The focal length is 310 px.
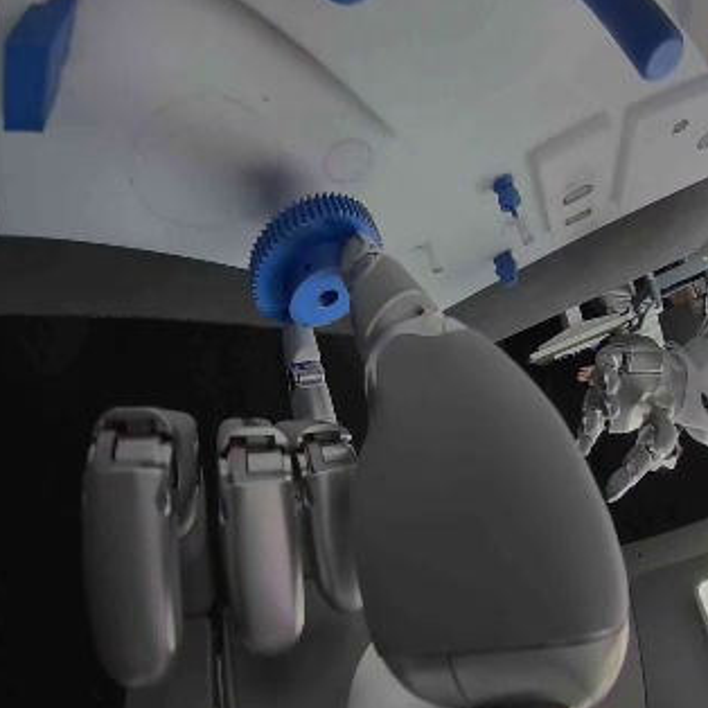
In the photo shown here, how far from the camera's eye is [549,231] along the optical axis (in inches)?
8.80

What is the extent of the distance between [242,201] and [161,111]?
5.4cm

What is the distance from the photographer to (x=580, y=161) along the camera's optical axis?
139 mm

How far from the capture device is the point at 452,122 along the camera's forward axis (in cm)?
11.3

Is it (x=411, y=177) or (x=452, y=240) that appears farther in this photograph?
(x=452, y=240)

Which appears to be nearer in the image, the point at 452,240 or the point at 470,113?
the point at 470,113

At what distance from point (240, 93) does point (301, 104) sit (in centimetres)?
2.2

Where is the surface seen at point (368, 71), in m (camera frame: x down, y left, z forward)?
(-0.073, -0.003, 0.083)

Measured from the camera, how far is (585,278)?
1.268ft

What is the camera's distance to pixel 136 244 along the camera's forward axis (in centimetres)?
12.8

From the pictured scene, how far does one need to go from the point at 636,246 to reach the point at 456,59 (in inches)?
16.45

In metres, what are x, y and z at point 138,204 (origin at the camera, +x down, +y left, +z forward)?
(-0.053, 0.093, 0.108)

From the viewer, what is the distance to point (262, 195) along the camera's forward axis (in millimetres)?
132

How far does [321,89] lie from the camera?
9.4cm

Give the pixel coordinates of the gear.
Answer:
(312, 255)

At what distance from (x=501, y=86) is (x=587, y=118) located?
70mm

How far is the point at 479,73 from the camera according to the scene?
91 millimetres
